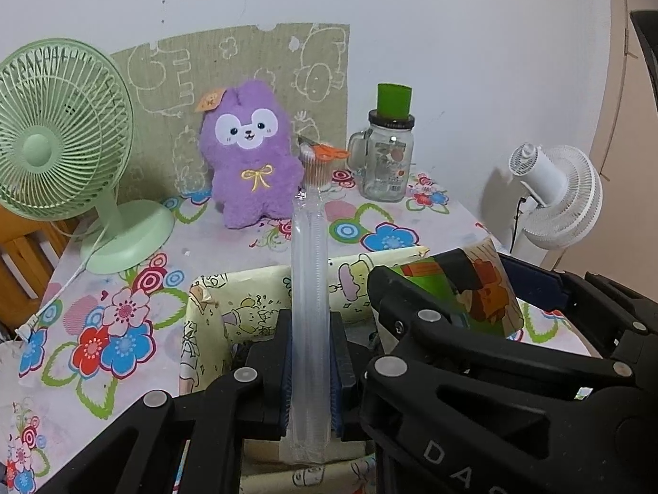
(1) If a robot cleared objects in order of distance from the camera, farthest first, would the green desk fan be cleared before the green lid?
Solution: No.
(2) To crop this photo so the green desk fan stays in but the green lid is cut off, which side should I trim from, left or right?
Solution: Right.
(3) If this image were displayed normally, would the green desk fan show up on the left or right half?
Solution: Left.
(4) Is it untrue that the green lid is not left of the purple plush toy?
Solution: No.
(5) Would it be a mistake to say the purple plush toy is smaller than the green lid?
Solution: Yes.
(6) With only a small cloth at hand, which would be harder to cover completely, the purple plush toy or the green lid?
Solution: The purple plush toy.
